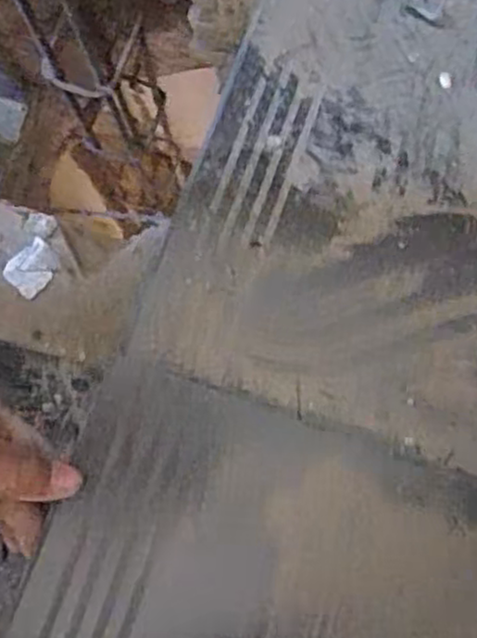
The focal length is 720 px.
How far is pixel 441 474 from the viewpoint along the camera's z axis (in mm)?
397

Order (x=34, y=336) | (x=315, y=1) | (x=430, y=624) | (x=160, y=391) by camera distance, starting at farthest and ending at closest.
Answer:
1. (x=34, y=336)
2. (x=315, y=1)
3. (x=160, y=391)
4. (x=430, y=624)

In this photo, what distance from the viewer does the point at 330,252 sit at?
0.428 meters

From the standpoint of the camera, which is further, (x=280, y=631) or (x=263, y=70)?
(x=263, y=70)

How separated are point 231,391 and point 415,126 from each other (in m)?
0.198

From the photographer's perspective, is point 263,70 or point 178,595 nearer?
point 178,595

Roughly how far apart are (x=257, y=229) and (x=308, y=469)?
141mm

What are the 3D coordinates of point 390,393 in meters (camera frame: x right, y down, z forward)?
(0.086, 0.041, 0.409)

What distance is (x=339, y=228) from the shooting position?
42.9 centimetres

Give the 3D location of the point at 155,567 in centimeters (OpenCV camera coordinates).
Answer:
(-4.3, 13.0, 40.0)

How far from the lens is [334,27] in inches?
17.72

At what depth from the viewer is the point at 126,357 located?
415 millimetres

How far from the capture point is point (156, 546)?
401mm

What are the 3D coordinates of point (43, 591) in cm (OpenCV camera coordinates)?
(-10.0, 13.9, 39.4)

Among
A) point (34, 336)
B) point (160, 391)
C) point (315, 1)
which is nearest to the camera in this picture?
point (160, 391)

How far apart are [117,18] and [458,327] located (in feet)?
2.156

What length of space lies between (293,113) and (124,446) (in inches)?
8.76

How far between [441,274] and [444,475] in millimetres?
114

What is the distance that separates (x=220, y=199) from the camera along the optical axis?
1.420 ft

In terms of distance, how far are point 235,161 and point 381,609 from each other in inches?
10.25

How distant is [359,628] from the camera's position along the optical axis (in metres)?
0.380

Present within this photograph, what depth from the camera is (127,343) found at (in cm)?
41.9

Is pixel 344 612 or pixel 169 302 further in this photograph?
pixel 169 302
